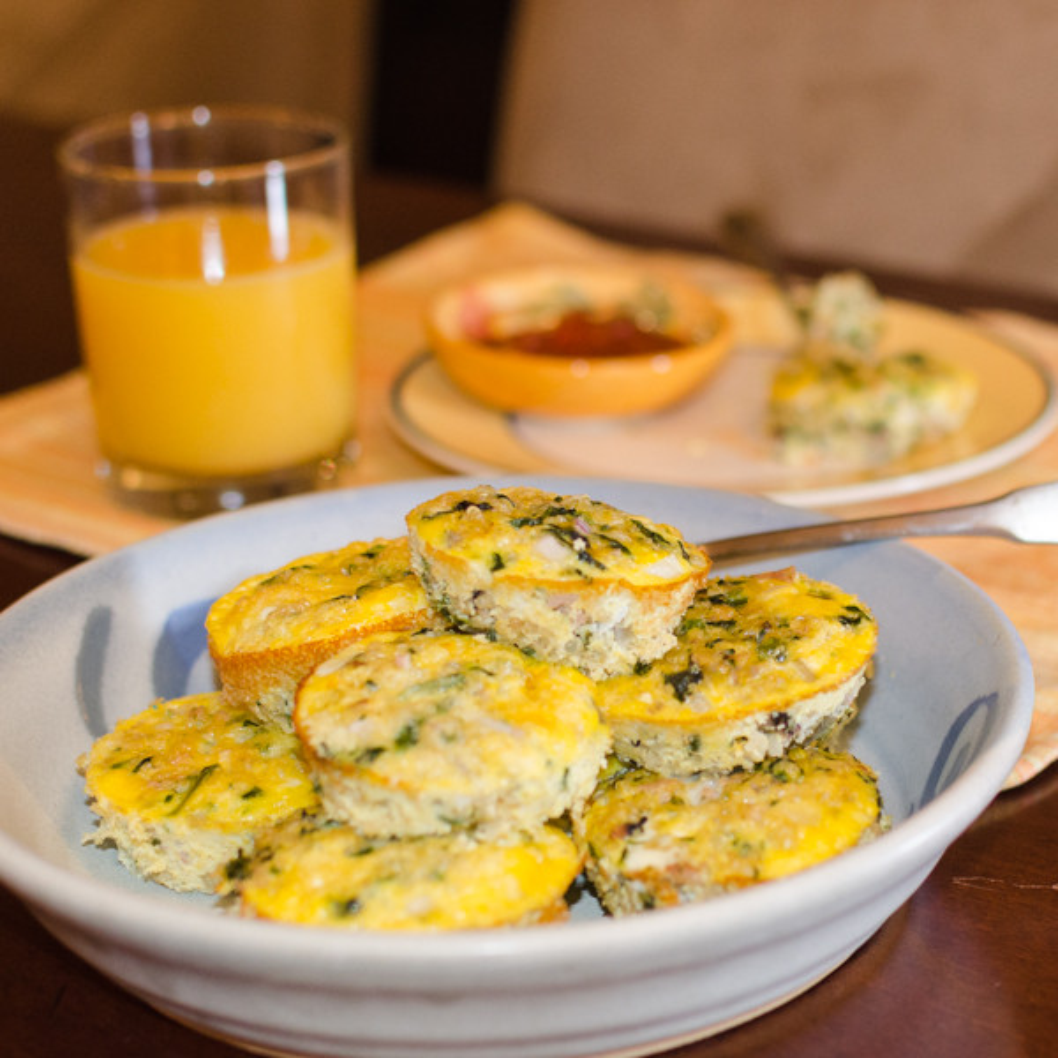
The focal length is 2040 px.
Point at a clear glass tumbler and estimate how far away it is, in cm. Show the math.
Pixel: (214, 300)
Edges: (200, 106), (231, 508)
Size in the image = √((231 - 200)² + (508 - 106)²) = 403 px
Real size ≈ 10.2 cm
Depth = focal length · real size / size in the image = 2040 · 10.2 / 403 = 51.6 cm
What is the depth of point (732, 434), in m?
0.554
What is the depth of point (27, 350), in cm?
61.5
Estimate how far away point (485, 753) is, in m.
0.348
